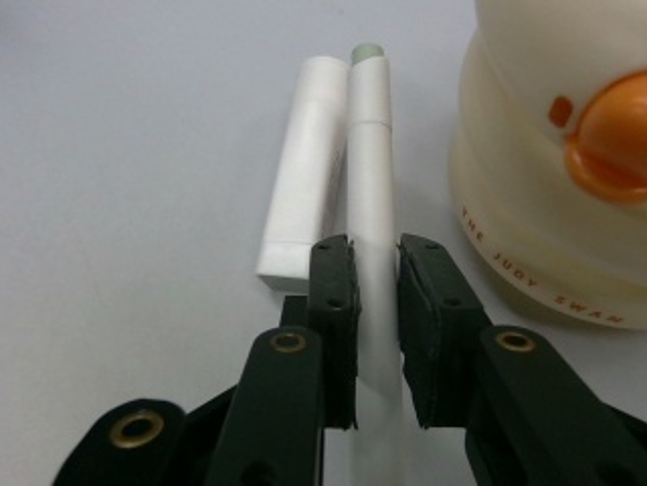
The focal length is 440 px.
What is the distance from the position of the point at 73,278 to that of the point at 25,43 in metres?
0.15

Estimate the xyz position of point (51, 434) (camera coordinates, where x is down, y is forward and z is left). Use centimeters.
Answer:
(6.5, 14.9, 9.2)

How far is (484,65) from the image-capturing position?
102 millimetres

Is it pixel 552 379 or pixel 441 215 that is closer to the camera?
pixel 552 379

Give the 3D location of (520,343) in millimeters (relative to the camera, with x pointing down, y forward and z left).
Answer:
(16, 71, -32)

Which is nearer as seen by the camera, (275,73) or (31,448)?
(31,448)

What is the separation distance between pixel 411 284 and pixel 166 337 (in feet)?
0.34

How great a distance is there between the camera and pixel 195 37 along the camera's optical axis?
22.2cm

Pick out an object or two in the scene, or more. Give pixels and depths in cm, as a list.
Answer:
- slim white pen (371, 173): 9.9 cm
- wider white stick (304, 173): 15.2 cm
- cream round holder (613, 160): 6.7 cm

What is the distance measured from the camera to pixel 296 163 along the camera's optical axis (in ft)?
0.51

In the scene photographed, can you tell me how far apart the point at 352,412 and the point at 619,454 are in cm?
4.2

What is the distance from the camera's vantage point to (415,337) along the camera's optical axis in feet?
0.28

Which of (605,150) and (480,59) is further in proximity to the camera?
(480,59)

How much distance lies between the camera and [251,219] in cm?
17.2

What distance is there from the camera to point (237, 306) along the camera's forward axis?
0.16m

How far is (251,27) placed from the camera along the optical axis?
0.22m

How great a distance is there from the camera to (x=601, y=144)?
6.7 cm

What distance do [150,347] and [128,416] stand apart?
105 millimetres
